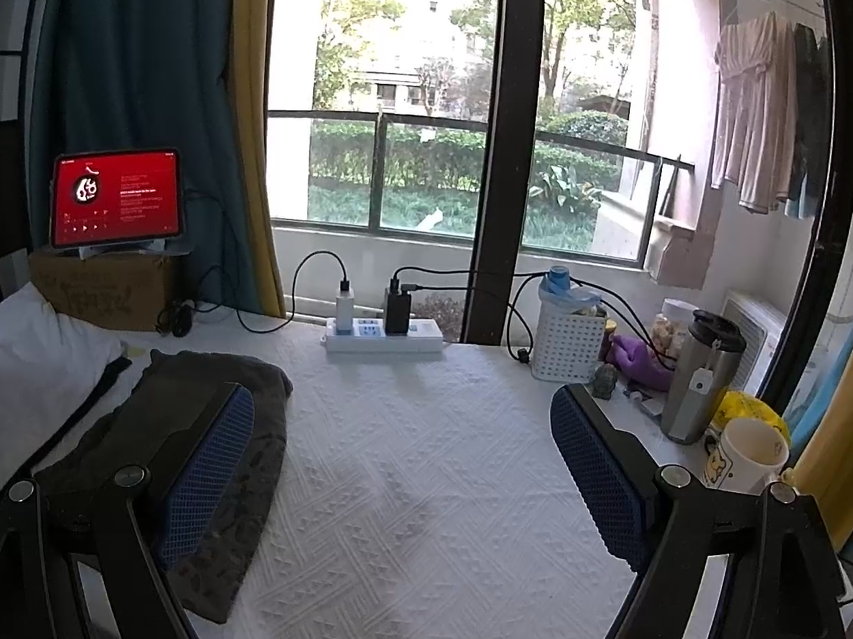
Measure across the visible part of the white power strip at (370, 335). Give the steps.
Actual size ≈ 19.0 cm
Edges: (325, 335), (442, 336)
Size in pixels = √((442 - 325)² + (336 - 335)²) = 117 px
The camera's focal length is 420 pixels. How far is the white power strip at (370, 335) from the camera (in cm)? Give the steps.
Depth = focal length · actual size / size in pixels = 420 · 19.0 / 117 = 68.2 cm
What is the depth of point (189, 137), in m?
0.64
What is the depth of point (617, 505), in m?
0.07
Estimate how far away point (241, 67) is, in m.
0.53
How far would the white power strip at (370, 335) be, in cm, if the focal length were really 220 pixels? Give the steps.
Depth = focal length · actual size / size in pixels = 220 · 19.0 / 117 = 35.7 cm
